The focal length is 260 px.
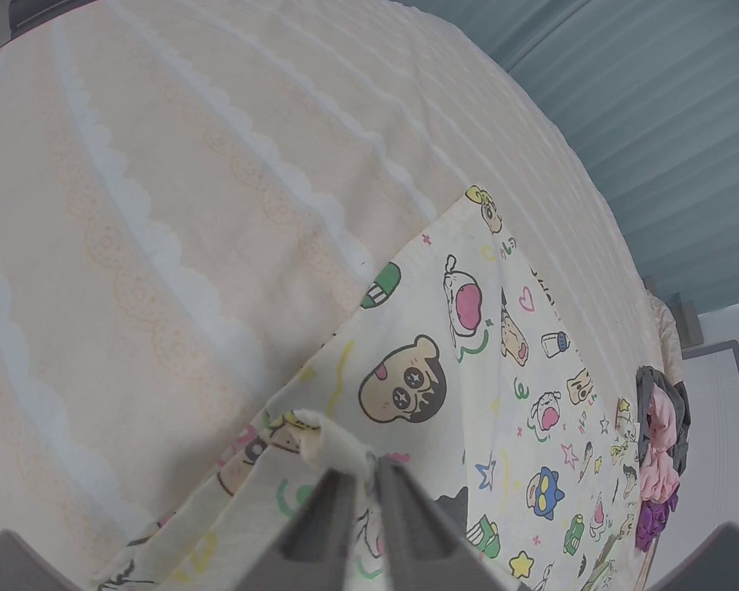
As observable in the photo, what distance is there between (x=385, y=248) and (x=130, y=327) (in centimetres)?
12.9

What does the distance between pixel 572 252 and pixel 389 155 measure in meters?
0.326

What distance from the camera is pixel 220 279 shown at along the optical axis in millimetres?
102

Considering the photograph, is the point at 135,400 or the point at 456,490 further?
the point at 456,490

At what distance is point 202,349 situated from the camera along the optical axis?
89 millimetres

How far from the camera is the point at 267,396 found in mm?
94

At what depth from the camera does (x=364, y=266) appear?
0.139 meters

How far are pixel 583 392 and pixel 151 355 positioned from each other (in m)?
0.344

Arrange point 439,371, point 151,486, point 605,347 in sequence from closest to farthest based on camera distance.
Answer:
point 151,486
point 439,371
point 605,347

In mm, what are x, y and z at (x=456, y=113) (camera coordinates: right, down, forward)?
(108, -231, 288)

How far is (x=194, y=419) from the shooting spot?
0.078 meters

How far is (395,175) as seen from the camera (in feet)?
0.585

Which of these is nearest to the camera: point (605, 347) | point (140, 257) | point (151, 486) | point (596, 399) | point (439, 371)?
point (151, 486)

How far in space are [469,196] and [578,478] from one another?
0.936 feet

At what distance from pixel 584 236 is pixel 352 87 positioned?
0.468 meters

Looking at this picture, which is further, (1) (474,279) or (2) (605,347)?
(2) (605,347)

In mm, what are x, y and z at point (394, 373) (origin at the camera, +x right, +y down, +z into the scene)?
(12, 37, 120)

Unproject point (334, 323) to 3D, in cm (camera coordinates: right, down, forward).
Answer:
(-1.6, 1.3, 12.0)

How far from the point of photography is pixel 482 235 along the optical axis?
0.609ft

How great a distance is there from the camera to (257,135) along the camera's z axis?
13.7cm

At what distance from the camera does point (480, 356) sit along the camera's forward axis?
0.150m

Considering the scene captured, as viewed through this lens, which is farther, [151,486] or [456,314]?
[456,314]

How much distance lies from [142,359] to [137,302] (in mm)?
23
